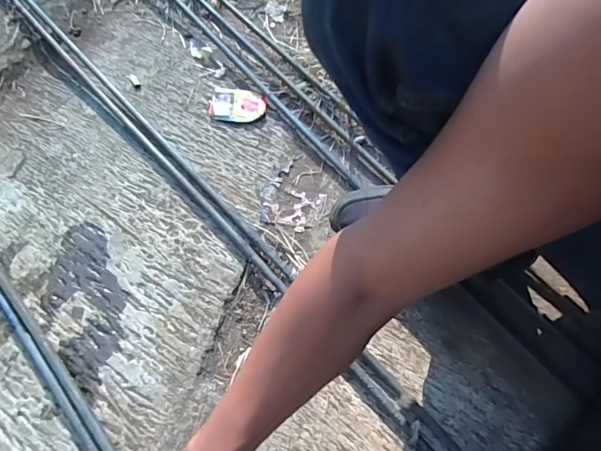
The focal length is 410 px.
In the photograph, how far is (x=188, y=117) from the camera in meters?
0.67

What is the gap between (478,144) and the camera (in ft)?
0.61

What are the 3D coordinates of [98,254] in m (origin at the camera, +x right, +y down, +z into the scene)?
(-0.281, 0.041, 0.562)

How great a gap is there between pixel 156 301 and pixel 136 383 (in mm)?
102

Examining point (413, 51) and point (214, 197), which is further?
point (214, 197)

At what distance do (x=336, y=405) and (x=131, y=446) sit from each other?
0.24m

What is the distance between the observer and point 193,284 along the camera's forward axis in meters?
0.56

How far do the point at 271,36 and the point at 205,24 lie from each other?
0.12 m

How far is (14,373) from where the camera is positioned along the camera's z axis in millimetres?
496

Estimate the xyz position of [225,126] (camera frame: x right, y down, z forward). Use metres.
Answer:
(-0.124, -0.164, 0.666)

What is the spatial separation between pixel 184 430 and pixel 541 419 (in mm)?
432

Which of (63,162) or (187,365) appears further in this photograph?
(63,162)

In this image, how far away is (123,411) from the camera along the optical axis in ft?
1.60

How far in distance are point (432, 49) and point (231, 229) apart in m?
0.44

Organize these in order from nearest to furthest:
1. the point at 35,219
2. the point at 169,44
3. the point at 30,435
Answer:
the point at 30,435, the point at 35,219, the point at 169,44

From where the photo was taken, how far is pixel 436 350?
53.9 centimetres

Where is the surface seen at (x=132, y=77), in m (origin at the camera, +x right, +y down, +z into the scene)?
(-0.296, -0.261, 0.703)

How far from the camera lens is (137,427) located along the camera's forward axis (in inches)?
19.07

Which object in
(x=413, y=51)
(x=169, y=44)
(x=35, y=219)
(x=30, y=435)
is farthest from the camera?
(x=169, y=44)

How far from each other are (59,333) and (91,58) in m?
0.49

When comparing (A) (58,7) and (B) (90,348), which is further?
(A) (58,7)

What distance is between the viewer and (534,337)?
21.67 inches

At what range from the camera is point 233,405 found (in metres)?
0.35
